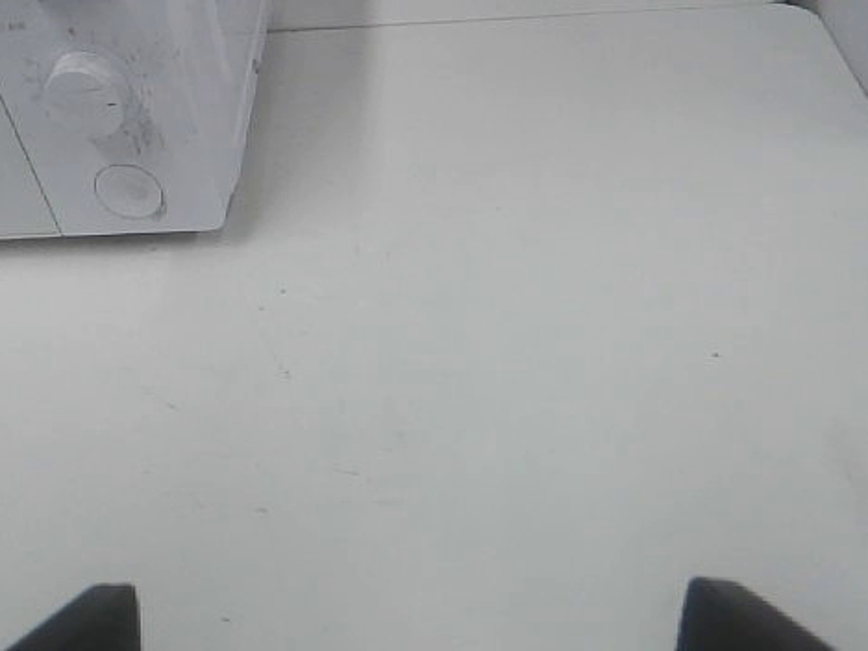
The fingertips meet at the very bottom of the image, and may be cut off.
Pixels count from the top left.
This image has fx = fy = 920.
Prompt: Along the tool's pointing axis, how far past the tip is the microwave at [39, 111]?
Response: About 15.2 in.

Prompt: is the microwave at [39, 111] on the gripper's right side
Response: Nope.

